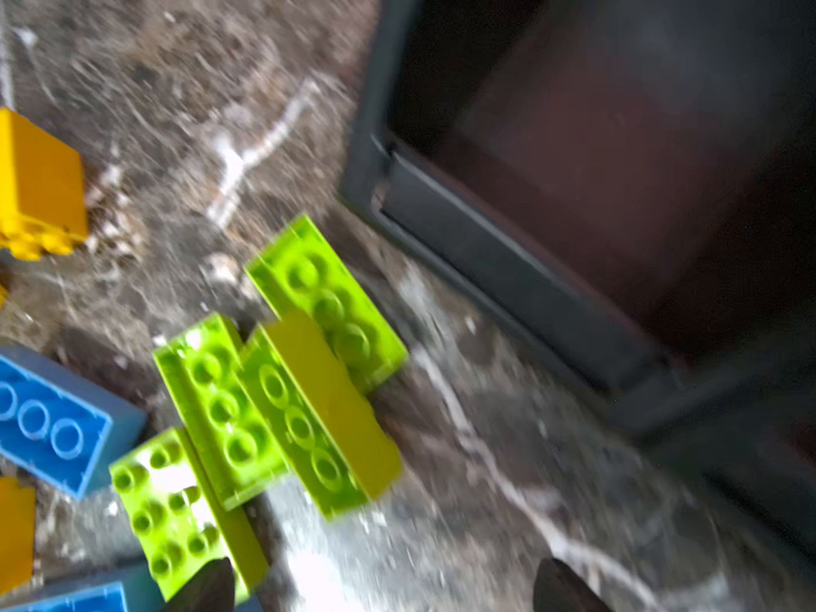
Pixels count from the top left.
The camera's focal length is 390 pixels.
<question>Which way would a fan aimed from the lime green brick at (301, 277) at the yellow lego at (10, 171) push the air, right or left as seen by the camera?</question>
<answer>Left</answer>
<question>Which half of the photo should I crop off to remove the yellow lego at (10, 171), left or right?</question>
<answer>Left</answer>
